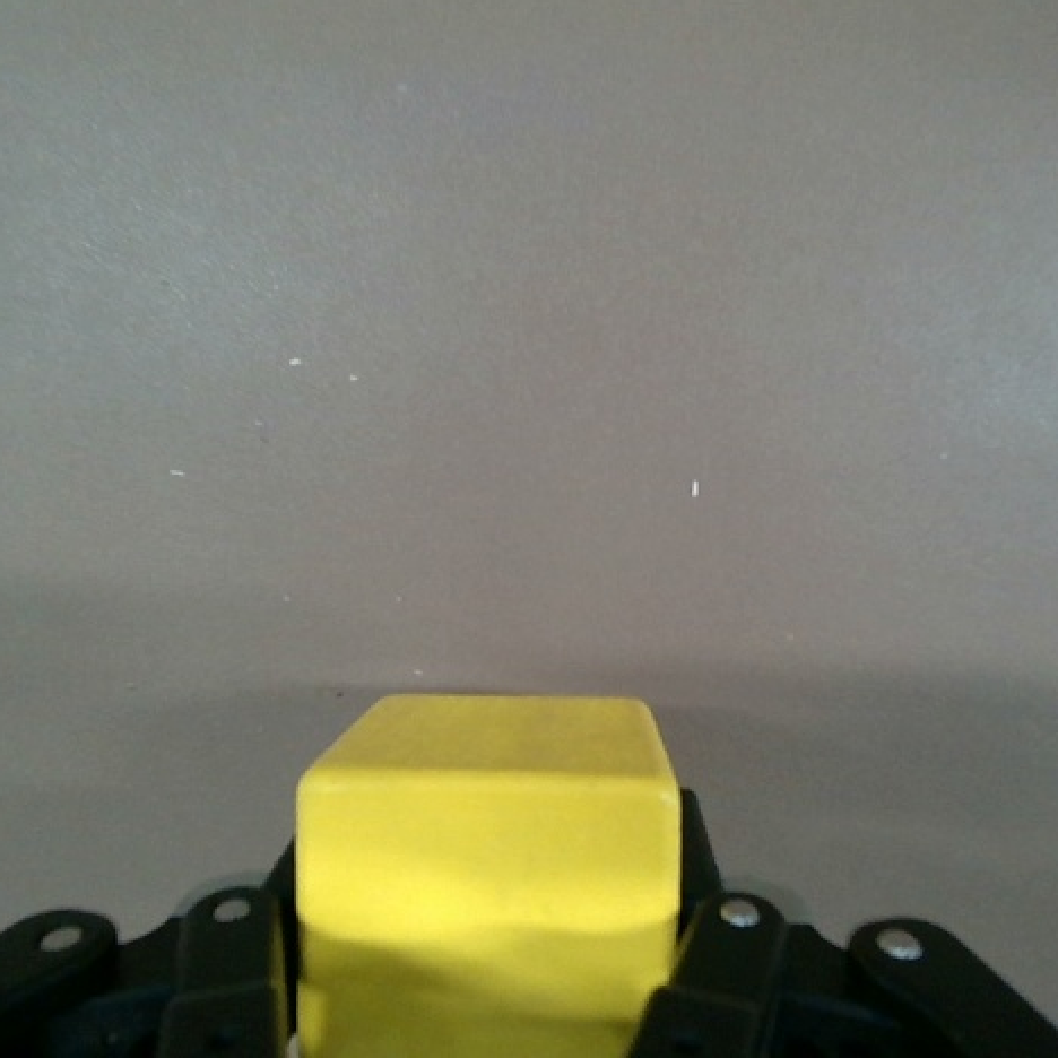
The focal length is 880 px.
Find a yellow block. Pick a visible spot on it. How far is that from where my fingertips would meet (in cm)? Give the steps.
Where the fingertips would meet: at (515, 837), depth ≈ 16.4 cm
Yellow block: at (489, 837), depth ≈ 10.8 cm
Ahead = object depth − fingertip depth = 10.8 − 16.4 = -5.6 cm
Right of the fingertips ≈ 0.0 cm
Down from the fingertips ≈ -2.0 cm
Distance = √(ahead² + right² + down²) = √((-5.6)² + 0.0² + (-2.0)²) = 5.9 cm
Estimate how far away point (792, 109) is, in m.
0.19
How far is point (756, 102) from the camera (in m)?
0.19
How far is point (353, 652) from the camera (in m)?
0.19
